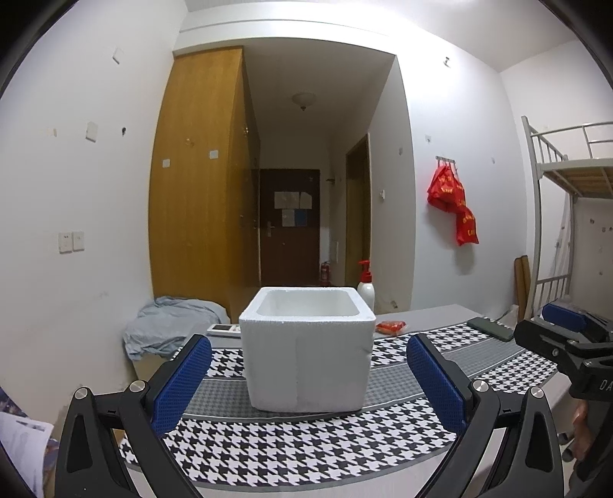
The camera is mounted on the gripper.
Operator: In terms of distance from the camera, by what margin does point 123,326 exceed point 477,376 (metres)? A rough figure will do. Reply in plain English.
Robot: Point 123,326 is 0.7 meters farther back.
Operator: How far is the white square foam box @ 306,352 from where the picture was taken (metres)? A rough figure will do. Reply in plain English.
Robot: 0.3 meters.
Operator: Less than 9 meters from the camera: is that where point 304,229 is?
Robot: yes
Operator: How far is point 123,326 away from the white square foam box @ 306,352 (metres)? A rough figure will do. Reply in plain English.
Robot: Just about 1.3 meters.
